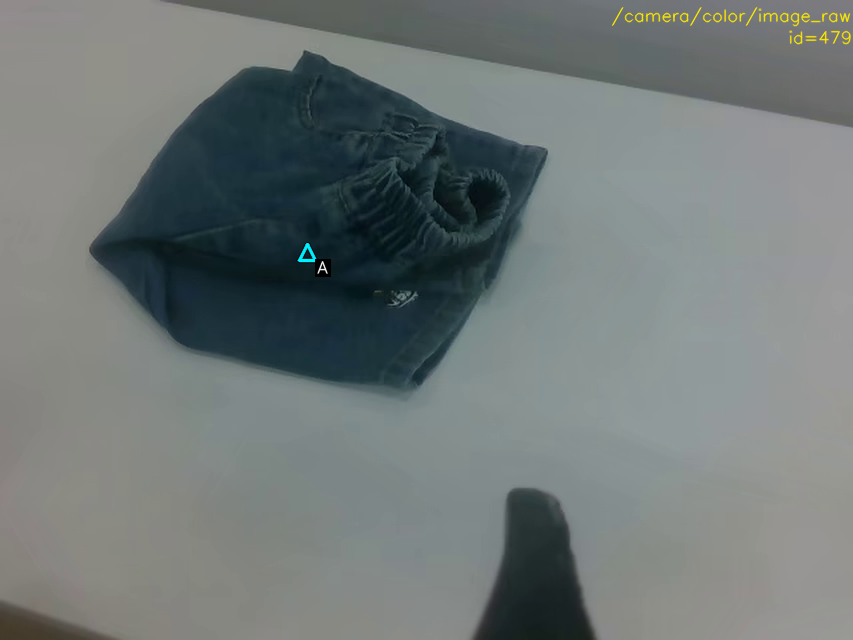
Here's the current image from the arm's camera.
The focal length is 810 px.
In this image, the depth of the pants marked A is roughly 54 centimeters.
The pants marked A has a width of 26 centimeters.
